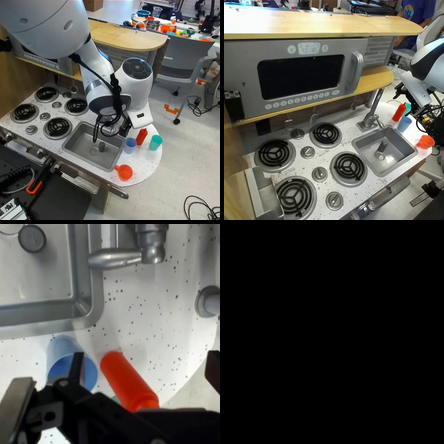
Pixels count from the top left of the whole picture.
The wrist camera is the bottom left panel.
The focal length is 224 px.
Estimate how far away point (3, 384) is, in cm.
24.8
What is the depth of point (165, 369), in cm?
31.2
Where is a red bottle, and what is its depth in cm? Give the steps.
Pixel: (125, 377)
Opposite edges: (115, 394), (139, 374)
Span in the image = √((139 - 115)² + (394 - 374)²) = 31 px
Actual span ≈ 3.2 cm
Depth = focal length × actual span / span in the image = 224 × 3.2 / 31 = 23.1 cm
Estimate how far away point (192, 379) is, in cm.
103.5
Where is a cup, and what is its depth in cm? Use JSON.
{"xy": [57, 353], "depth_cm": 21.6}
